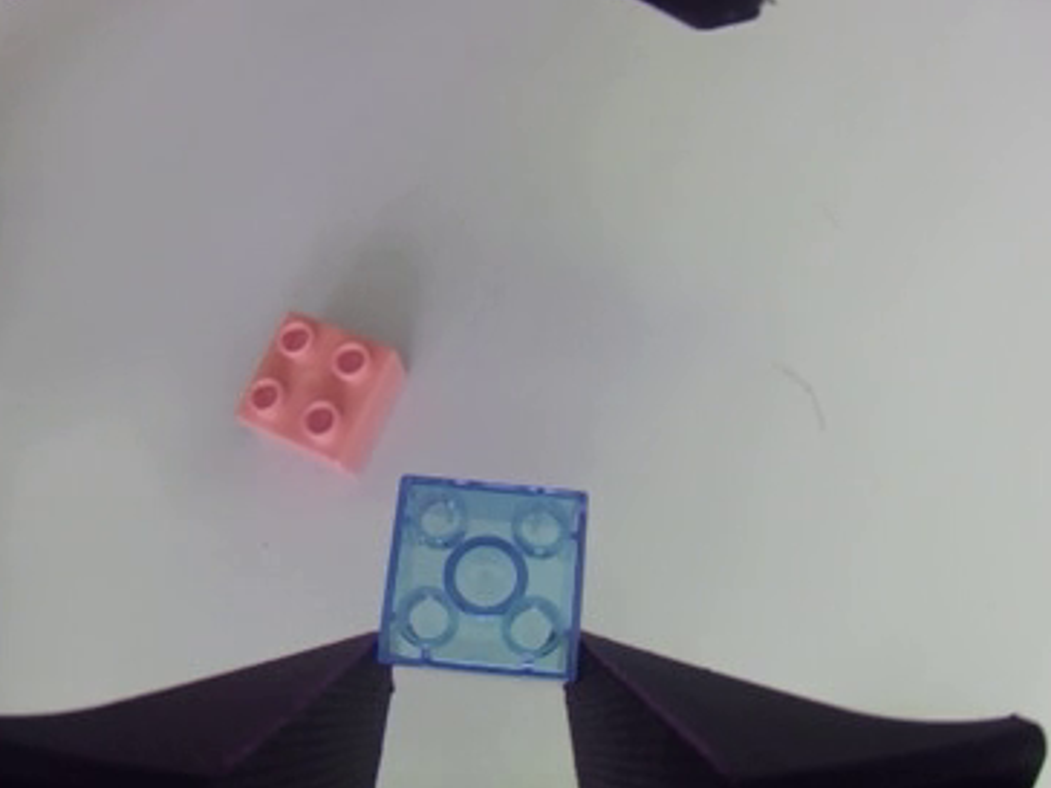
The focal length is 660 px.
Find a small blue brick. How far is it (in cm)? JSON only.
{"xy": [489, 575], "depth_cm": 10.1}
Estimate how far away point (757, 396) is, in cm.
16.8
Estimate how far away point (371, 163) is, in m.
0.189
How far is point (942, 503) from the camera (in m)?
0.159
